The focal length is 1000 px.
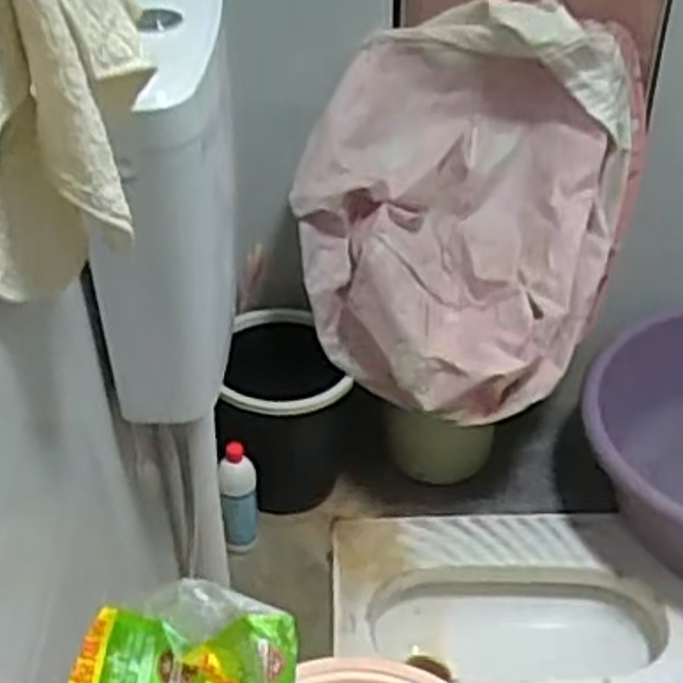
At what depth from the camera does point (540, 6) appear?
143.0cm

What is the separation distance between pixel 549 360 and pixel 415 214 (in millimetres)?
294

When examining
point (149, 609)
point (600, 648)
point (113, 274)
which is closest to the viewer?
point (149, 609)

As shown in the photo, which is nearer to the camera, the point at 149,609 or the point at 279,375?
the point at 149,609

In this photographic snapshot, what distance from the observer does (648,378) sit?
5.602 ft

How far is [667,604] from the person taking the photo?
1.499 metres

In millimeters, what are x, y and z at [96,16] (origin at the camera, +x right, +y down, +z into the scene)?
(-160, -211, 662)

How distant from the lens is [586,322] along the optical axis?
5.185ft

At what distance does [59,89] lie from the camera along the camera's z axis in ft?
1.991

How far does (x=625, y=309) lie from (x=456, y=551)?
1.539ft

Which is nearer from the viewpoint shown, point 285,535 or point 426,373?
point 426,373

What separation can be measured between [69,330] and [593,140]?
85.2 cm

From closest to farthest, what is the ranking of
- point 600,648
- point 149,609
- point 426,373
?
point 149,609
point 426,373
point 600,648

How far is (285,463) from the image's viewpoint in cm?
159.5

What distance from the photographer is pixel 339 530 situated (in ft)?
5.469

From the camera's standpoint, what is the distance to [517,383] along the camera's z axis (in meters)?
1.389

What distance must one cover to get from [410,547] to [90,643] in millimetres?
1206

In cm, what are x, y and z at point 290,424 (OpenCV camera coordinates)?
(-7.9, 12.8, 153.3)

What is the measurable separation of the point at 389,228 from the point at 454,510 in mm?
542

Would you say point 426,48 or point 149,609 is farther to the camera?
point 426,48

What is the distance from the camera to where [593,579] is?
1583 millimetres

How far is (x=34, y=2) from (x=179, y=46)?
17.74 inches

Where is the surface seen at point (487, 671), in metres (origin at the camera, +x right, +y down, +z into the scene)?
(0.238, 0.536, 1.612)
